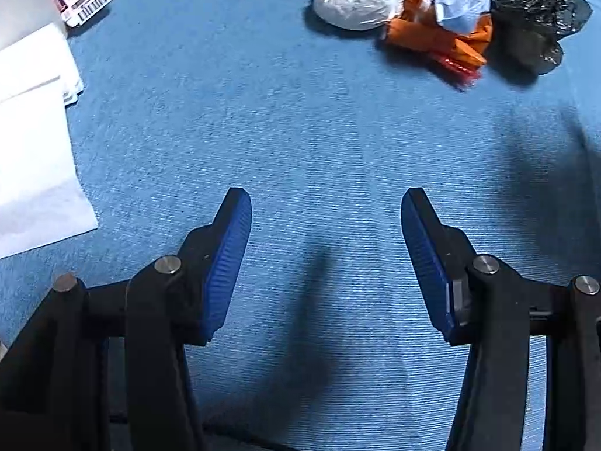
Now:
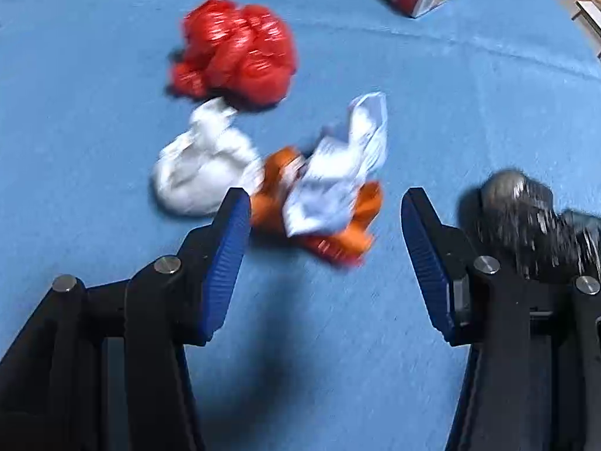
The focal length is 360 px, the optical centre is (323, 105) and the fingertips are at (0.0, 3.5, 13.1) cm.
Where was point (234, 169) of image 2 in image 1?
out of view
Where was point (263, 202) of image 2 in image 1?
[402, 23]
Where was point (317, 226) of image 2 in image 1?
[455, 19]
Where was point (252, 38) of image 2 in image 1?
out of view
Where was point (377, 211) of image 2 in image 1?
[487, 41]
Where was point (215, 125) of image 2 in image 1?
out of view
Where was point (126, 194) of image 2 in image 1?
[281, 18]
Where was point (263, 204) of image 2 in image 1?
[403, 24]
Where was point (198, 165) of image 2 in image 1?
out of view
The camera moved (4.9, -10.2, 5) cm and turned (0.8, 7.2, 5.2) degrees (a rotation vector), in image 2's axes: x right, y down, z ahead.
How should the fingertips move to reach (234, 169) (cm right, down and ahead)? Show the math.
In image 1: out of view, so can't triangulate
Estimated depth ≈ 16.0 cm
Right of the camera ≈ -4.1 cm
Down from the camera ≈ 3.0 cm
From the fingertips = (right, down, depth) - fingertips = (-4.1, 3.0, 16.0) - (0.0, 3.5, 13.1) = (-4.1, -0.5, 2.9) cm
Between the fingers? no
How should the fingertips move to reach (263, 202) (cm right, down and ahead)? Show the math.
In image 1: (402, 23)
Lens distortion: small
Corrected for the turn = (402, 23) rotated by (-0.8, -7.2, -5.2) degrees = (348, 25)
Shift in y = 25 - 202 = -177 px
Pixels from centre = 25 - 105 = -80 px
Depth = (focal length × move down - pixels from centre × move ahead) / shift = (360 × (-10.2) - (-80) × 5) / (-177) = (-3672 - (-400)) / (-177) = -3272 / (-177) = 18.5 cm
Right of the camera ≈ -3.2 cm
Down from the camera ≈ 5.2 cm
From the fingertips = (right, down, depth) - fingertips = (-3.2, 5.2, 18.5) - (0.0, 3.5, 13.1) = (-3.2, 1.7, 5.4) cm
Between the fingers? no
